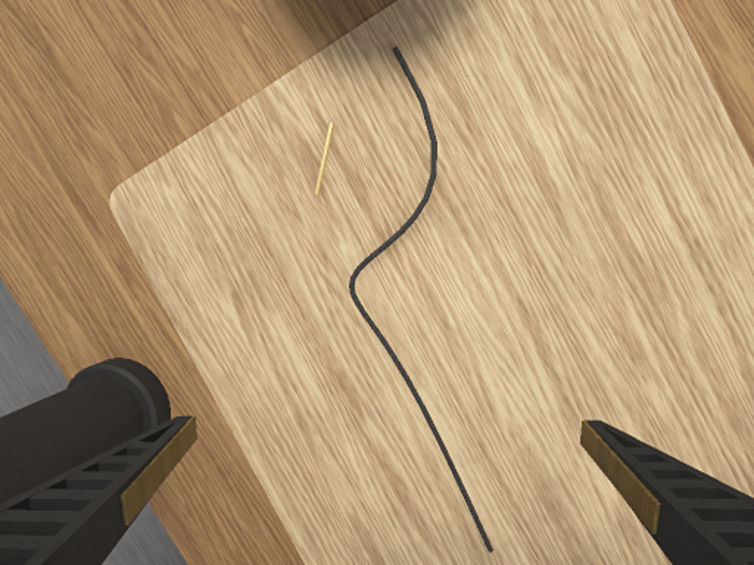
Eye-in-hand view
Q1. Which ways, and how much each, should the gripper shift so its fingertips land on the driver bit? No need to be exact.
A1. 0.05 meters to the left; 0.09 meters up; 0.22 meters forward

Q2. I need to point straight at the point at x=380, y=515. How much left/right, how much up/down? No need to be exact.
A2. 0.00 meters to the left; 0.19 meters down

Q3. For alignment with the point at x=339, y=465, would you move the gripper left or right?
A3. left

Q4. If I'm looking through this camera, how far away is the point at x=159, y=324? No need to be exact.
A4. 0.36 meters

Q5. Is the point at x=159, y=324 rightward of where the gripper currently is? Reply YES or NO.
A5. NO

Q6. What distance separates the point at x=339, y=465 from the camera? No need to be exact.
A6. 0.35 meters

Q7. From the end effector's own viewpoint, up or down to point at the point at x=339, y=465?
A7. down

